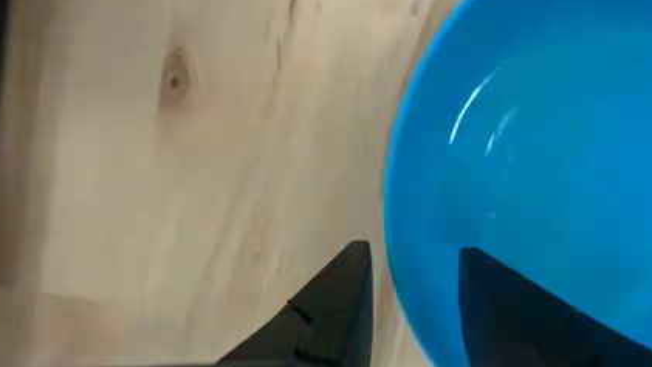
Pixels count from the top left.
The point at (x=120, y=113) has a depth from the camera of 14.4 centimetres.
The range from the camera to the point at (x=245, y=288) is 15.0 centimetres.
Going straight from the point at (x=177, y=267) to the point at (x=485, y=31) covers 10.6 centimetres.
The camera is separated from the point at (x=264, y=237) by 14.7 centimetres.
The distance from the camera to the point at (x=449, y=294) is 12.3 centimetres.
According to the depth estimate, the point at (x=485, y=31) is 11.6 centimetres from the camera.
